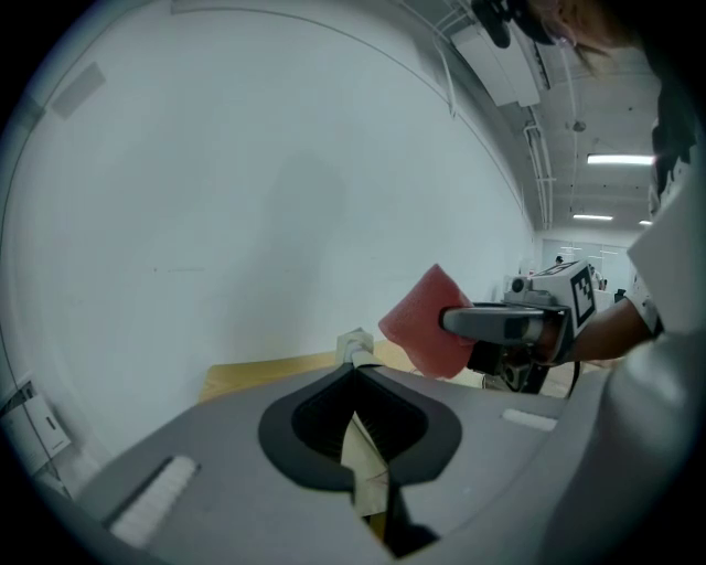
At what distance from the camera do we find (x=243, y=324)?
368 millimetres

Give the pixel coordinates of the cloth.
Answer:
[425, 326]

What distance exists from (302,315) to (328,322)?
82 millimetres

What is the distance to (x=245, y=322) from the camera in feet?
1.212

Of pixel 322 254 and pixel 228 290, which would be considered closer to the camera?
pixel 228 290

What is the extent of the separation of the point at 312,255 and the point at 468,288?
3.236ft

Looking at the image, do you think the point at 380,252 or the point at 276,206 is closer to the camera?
the point at 276,206

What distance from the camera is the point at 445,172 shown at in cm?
69.2

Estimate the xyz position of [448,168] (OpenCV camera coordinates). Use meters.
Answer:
(0.512, -0.612, 0.706)

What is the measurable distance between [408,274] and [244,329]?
57.5cm

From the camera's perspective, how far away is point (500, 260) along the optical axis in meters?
1.291

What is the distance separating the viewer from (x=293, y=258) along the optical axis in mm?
413

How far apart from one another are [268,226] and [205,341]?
328 millimetres

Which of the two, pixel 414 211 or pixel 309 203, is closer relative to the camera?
pixel 309 203

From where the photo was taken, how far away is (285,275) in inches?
16.01

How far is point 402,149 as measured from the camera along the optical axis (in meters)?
0.540

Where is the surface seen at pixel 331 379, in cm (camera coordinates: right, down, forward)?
(-1.2, 5.6, 8.9)

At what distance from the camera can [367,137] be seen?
18.18 inches
